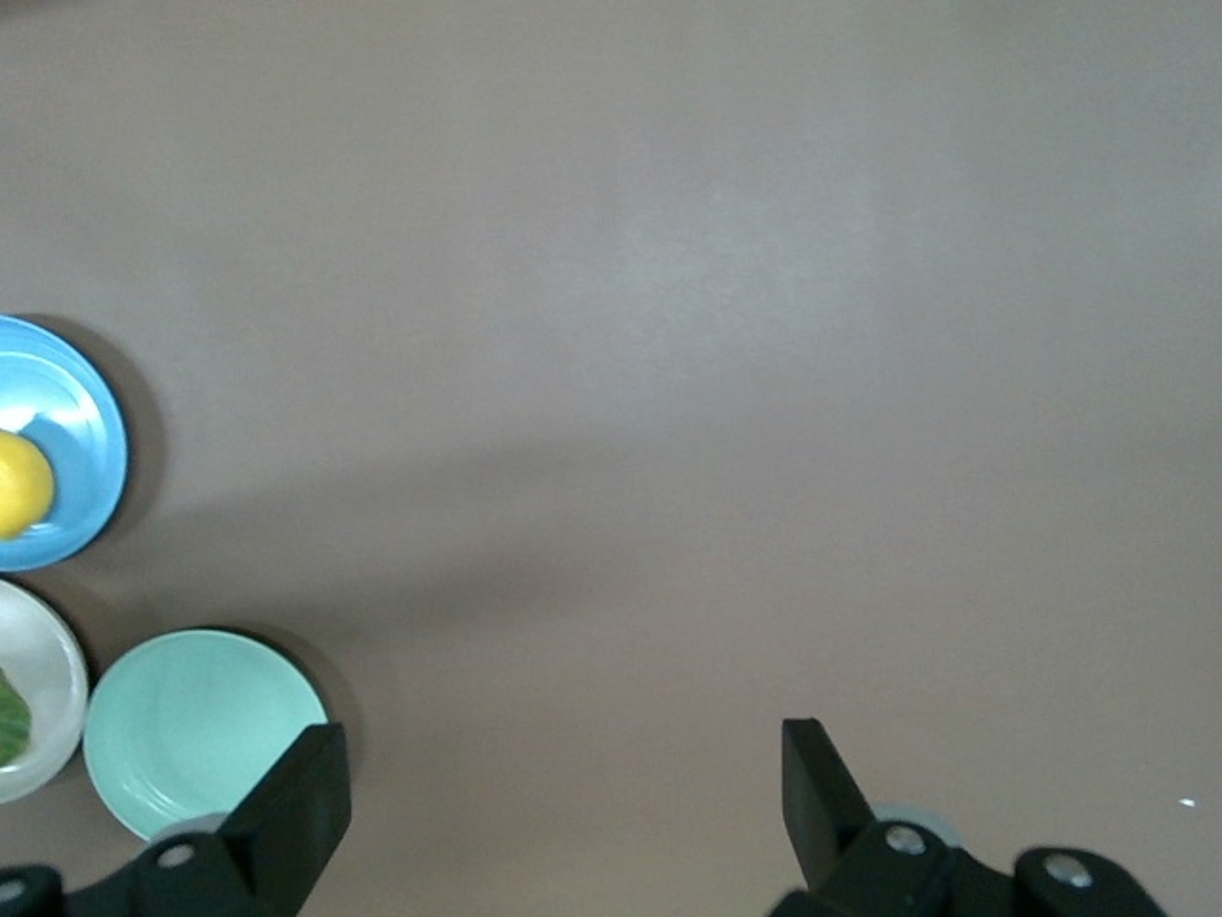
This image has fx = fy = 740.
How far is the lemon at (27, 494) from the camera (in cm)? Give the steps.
Actual size ≈ 6.8 cm
Opposite edges: (27, 440), (27, 528)
Size in pixels = 528 - 440 = 88 px
Depth = focal length × actual size / size in pixels = 740 × 6.8 / 88 = 57.2 cm
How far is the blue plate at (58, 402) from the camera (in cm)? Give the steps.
Actual size ≈ 17.1 cm
Opposite edges: (63, 341), (63, 556)
Size in pixels = 556 - 341 = 215 px
Depth = focal length × actual size / size in pixels = 740 × 17.1 / 215 = 58.9 cm
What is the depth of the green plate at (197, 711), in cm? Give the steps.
Actual size ≈ 18.7 cm
Opposite edges: (103, 802), (267, 648)
Size in pixels = √((267 - 103)² + (802 - 648)²) = 225 px
Depth = focal length × actual size / size in pixels = 740 × 18.7 / 225 = 61.5 cm
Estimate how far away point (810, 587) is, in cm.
61.5
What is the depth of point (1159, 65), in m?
0.56
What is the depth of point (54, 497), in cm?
58.4
